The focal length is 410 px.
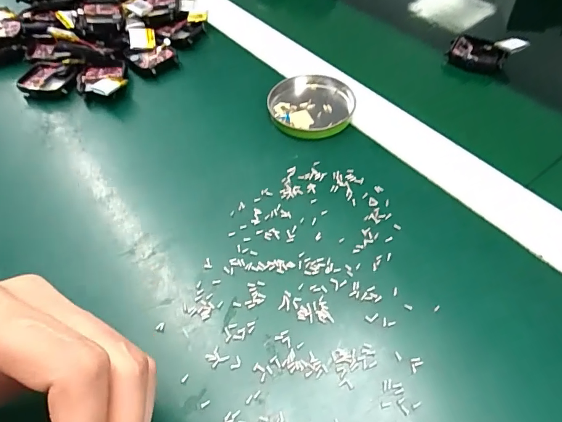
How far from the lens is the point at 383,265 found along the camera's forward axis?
23.8 centimetres

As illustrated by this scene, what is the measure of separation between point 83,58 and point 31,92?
0.165 ft

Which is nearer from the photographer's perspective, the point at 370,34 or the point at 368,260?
the point at 368,260

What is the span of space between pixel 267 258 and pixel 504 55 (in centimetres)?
28.6

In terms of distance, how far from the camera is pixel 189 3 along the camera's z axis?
0.399 meters

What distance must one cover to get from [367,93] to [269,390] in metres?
0.242

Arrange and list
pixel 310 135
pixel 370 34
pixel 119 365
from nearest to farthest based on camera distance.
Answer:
pixel 119 365 < pixel 310 135 < pixel 370 34

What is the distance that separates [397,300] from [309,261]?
2.07 inches

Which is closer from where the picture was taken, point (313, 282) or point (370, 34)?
point (313, 282)

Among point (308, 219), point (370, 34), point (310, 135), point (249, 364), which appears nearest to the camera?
point (249, 364)

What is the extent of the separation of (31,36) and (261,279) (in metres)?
0.325

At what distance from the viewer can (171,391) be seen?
0.659ft

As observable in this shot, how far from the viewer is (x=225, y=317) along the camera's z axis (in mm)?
223

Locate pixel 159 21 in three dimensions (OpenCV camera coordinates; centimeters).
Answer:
(-11.2, -17.6, 38.3)

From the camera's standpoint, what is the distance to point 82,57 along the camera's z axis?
352 mm

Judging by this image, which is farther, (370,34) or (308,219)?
(370,34)

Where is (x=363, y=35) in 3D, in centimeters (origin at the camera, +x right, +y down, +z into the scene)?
(29.8, -63.1, 148.9)

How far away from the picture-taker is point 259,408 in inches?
7.67

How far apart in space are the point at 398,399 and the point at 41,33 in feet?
1.346

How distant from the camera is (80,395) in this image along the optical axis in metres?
0.124

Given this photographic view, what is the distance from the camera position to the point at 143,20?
1.238ft

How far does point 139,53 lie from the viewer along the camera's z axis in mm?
364

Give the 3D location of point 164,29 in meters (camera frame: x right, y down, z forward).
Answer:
(-0.108, -0.169, 0.385)
